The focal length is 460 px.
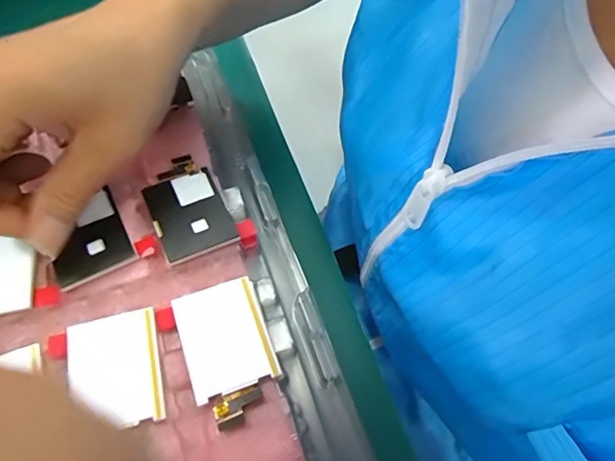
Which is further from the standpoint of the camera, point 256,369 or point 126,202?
point 126,202

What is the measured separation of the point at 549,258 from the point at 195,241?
14.8 cm

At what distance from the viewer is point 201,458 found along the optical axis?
170 mm

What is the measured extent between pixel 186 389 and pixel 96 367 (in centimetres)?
3.7

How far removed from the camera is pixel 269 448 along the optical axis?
17.2 centimetres

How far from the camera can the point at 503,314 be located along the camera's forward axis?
172 millimetres

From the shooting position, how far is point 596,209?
145mm

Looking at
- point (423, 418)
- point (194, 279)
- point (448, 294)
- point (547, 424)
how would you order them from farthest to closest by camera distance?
point (423, 418), point (194, 279), point (448, 294), point (547, 424)

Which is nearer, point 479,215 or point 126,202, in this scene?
point 479,215

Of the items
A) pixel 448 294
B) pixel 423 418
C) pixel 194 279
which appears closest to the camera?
pixel 448 294

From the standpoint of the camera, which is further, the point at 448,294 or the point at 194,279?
the point at 194,279

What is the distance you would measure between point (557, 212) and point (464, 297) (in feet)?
0.163

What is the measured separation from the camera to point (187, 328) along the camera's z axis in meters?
0.194

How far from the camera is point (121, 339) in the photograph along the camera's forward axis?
19.0 cm

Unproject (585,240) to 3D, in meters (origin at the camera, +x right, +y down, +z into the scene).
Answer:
(0.090, 0.003, 0.147)

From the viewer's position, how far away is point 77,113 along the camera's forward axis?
18.3cm

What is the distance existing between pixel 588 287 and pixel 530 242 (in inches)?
0.94

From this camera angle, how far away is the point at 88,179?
0.635 feet

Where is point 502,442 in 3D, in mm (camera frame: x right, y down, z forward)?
(83, 90, 194)

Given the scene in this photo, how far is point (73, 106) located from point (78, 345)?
97 millimetres

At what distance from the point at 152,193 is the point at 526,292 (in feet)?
0.570

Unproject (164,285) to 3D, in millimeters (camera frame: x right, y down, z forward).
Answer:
(-66, 25, 211)

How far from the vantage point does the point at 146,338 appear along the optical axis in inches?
7.51
